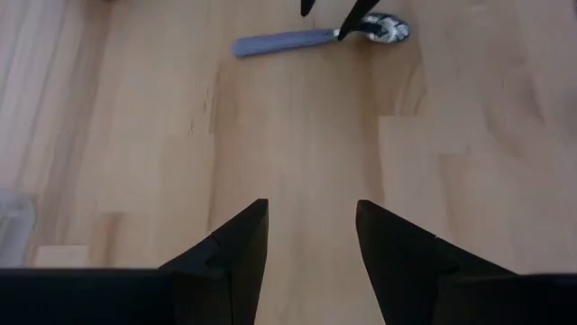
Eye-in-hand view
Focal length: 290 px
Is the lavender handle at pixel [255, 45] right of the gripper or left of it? left
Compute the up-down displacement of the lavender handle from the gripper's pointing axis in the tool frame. up: 2.6 inches
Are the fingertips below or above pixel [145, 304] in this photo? above
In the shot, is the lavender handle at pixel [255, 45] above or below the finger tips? above
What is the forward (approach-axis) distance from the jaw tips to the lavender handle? 7.3 inches
